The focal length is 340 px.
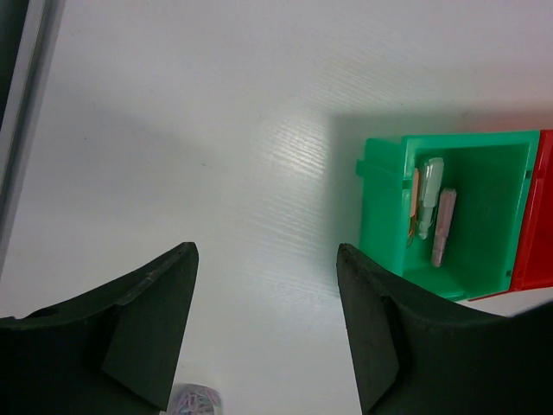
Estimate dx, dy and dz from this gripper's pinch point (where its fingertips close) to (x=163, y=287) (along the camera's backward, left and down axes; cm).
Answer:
(3.9, 3.2, 0.8)

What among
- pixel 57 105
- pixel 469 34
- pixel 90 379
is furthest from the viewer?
pixel 469 34

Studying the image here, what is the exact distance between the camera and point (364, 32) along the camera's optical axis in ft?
0.923

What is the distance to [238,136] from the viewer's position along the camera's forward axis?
0.282 meters

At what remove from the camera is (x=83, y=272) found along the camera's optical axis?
28.6 cm

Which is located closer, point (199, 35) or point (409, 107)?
point (199, 35)

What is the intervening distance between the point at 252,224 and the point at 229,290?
6.8cm

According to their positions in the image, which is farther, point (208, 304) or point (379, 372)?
point (208, 304)

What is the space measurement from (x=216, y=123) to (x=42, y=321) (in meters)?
0.231

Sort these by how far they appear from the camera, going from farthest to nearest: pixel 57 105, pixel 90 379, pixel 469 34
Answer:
pixel 469 34, pixel 57 105, pixel 90 379

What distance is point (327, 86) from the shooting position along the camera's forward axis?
0.287 meters

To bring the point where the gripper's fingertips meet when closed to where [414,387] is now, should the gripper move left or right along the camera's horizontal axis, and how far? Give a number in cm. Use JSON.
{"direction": "right", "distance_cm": 3.3}

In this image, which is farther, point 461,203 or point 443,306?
point 461,203

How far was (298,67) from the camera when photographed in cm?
27.8

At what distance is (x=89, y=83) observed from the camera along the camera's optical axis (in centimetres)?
24.9

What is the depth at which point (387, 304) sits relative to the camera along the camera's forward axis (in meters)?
0.080

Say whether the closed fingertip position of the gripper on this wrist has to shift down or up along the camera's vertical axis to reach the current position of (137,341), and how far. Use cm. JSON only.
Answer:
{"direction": "down", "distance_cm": 1.8}

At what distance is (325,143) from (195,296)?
0.602 feet

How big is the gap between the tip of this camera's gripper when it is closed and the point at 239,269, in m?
0.173

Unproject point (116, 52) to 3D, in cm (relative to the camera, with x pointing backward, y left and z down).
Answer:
(-24.8, 12.0, -11.8)

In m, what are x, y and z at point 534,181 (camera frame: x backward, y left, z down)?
(-0.262, -0.201, -0.024)

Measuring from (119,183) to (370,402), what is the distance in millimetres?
247

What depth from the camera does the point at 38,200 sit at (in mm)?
263

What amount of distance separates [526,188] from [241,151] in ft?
0.759

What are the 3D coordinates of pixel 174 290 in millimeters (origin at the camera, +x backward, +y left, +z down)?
(-121, 37, 28)

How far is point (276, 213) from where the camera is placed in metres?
0.308

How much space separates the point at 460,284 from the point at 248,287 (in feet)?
0.689
